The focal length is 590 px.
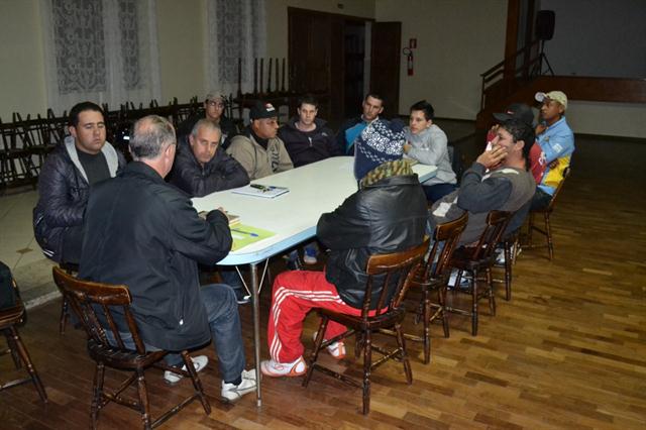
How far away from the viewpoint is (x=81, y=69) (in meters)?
7.12

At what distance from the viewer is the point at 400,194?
95.6 inches

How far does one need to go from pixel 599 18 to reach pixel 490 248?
12497mm

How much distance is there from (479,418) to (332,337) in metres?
0.86

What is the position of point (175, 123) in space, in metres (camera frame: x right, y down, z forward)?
(-2.06, -1.27, 8.20)

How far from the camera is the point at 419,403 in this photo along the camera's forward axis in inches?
106

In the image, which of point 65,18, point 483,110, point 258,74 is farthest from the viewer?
point 483,110

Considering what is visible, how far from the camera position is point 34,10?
6.58m

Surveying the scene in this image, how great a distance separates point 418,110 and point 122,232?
2.97 m

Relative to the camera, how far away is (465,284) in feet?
13.3

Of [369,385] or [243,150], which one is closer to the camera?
[369,385]

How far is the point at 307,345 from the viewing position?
326cm

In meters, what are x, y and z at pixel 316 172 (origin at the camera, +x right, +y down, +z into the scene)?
(-0.05, -0.30, 4.07)

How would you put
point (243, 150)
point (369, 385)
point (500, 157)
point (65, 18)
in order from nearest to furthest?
point (369, 385), point (500, 157), point (243, 150), point (65, 18)

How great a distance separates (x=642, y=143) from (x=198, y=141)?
10.3 meters

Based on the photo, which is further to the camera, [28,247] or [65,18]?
[65,18]

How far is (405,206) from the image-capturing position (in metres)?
2.46

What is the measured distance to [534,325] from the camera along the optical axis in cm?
350

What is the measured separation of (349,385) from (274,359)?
392mm

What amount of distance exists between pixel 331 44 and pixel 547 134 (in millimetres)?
7705

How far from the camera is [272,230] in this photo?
2.65 meters

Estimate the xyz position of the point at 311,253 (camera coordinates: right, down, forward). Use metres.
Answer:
(-0.09, 0.30, 4.52)

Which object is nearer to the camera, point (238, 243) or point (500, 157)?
point (238, 243)
